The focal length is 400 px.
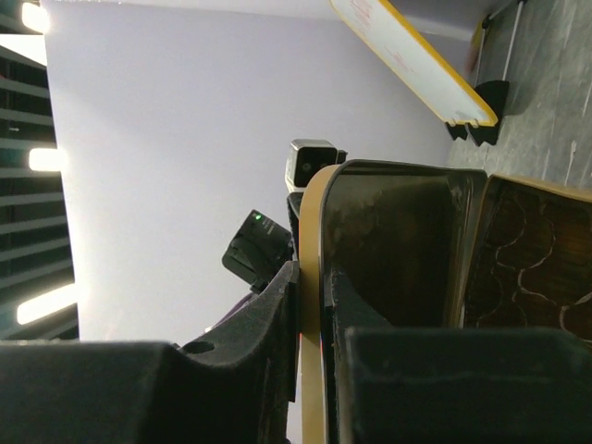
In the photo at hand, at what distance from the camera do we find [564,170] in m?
0.262

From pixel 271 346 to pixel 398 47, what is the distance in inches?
18.26

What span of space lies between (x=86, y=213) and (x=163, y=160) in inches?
9.67

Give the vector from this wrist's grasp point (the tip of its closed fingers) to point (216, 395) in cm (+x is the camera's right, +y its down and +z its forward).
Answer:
(-1.7, 0.3, -10.1)

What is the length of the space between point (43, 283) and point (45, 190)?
0.619 meters

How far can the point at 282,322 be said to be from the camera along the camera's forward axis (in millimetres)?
100

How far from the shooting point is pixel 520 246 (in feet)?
0.655

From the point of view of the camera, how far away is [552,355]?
3.2cm

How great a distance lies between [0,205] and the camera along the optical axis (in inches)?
96.21

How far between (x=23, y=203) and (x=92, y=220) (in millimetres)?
1979

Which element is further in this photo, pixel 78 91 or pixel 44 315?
pixel 44 315

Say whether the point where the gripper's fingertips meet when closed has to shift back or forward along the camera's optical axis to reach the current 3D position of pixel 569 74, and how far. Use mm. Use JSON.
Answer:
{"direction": "forward", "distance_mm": 126}

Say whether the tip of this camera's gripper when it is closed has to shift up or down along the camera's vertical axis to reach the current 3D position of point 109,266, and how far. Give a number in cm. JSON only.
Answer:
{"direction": "down", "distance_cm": 8.8}

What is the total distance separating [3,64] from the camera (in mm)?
2242

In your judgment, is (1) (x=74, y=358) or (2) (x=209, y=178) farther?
(2) (x=209, y=178)

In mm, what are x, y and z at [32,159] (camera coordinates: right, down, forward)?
(-1552, -371, 2507)

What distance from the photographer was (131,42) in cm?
85.1

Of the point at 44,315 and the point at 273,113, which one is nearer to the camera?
the point at 273,113

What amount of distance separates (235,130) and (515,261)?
0.709 metres

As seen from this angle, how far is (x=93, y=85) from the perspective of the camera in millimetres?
892

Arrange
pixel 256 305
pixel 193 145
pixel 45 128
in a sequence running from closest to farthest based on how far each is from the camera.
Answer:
pixel 256 305
pixel 193 145
pixel 45 128

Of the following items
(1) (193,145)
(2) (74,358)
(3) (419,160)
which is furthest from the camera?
(1) (193,145)

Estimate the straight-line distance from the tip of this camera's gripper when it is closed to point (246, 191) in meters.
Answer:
0.721

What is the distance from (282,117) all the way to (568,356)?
0.809m

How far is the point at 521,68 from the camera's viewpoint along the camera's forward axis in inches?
15.11

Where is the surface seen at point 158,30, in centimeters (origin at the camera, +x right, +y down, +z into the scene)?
(-27.5, -38.6, 83.2)

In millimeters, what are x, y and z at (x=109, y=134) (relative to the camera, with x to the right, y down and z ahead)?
(-403, -191, 908)
